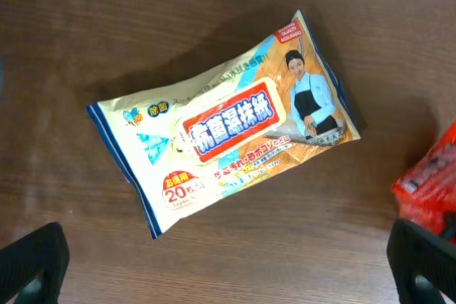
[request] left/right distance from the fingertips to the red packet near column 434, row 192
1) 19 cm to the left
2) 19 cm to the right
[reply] 2
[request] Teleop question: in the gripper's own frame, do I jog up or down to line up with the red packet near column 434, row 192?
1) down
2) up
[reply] 1
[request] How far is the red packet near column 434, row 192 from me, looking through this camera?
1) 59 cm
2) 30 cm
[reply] 2
